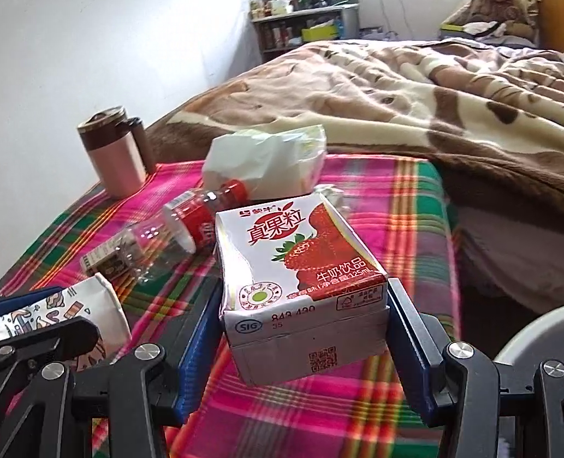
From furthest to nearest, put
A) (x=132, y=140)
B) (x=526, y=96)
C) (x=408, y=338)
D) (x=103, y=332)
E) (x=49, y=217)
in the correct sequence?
(x=49, y=217) → (x=526, y=96) → (x=132, y=140) → (x=103, y=332) → (x=408, y=338)

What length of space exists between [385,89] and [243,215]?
83.6 cm

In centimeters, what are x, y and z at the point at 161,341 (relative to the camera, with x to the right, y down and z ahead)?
(-3.3, 3.2, 8.6)

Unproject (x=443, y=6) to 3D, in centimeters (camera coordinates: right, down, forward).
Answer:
(118.2, -162.5, 187.0)

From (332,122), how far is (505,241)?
402 millimetres

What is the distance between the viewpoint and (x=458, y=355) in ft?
0.24

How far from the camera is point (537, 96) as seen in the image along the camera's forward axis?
0.53 m

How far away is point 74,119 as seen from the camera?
1.18 m

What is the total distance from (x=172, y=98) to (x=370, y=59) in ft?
3.55

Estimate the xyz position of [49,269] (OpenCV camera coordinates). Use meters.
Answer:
(-0.319, 0.062, 0.381)

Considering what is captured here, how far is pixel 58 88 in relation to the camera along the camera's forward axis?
106.8cm

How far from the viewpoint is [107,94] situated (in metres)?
1.30

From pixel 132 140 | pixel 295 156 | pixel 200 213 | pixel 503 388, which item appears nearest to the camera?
pixel 503 388

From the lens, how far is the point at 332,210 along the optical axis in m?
0.14

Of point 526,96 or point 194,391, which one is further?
point 526,96

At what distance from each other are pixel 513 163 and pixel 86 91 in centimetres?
151.9

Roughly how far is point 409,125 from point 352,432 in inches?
23.10

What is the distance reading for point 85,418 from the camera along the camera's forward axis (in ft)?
0.22

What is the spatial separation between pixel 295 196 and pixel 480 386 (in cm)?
32.7

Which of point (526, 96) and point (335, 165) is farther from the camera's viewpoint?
point (526, 96)

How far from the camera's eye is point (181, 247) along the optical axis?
340 millimetres

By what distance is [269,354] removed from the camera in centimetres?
10.2

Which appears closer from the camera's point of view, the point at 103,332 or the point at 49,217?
the point at 103,332
